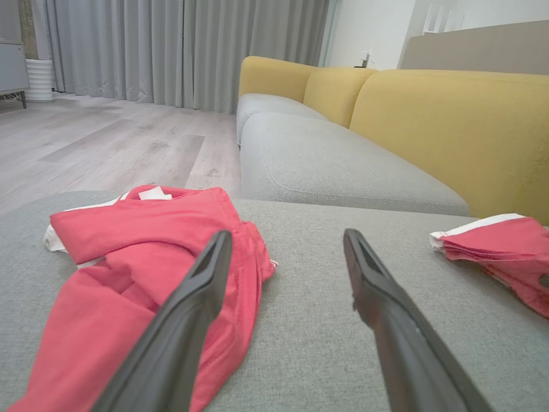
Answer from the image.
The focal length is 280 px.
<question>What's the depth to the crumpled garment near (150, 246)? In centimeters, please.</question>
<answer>19.3</answer>
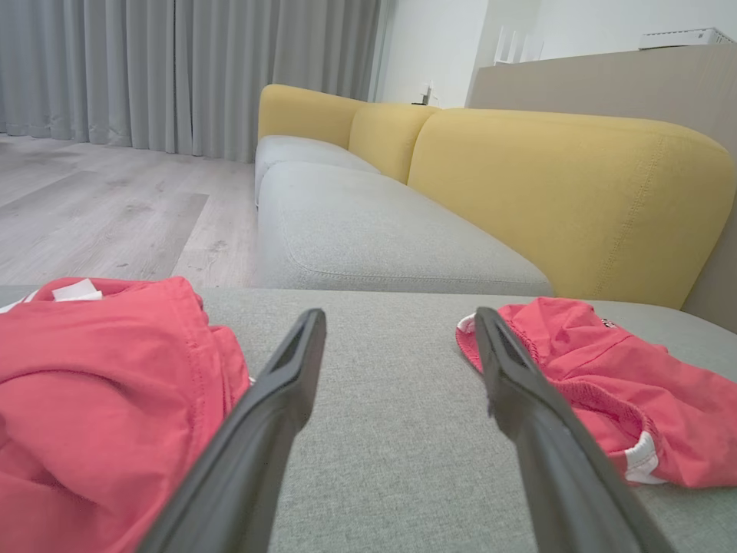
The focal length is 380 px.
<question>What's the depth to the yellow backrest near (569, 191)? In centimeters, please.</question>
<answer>79.4</answer>
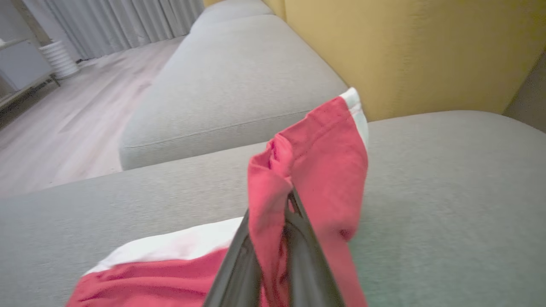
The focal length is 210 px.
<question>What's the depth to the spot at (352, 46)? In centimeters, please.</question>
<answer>47.5</answer>
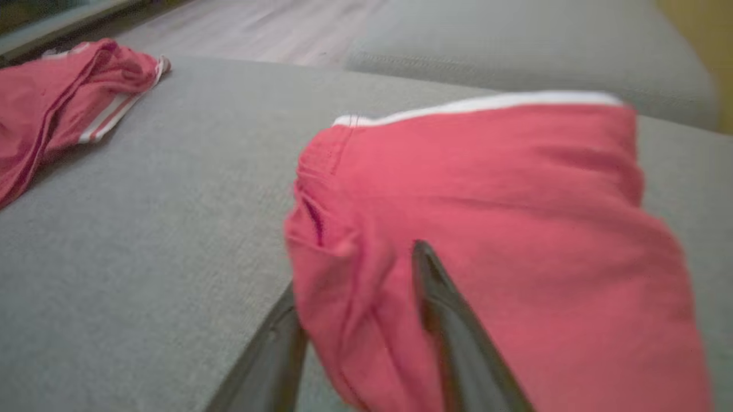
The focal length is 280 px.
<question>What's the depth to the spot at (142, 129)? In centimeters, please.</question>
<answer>23.9</answer>
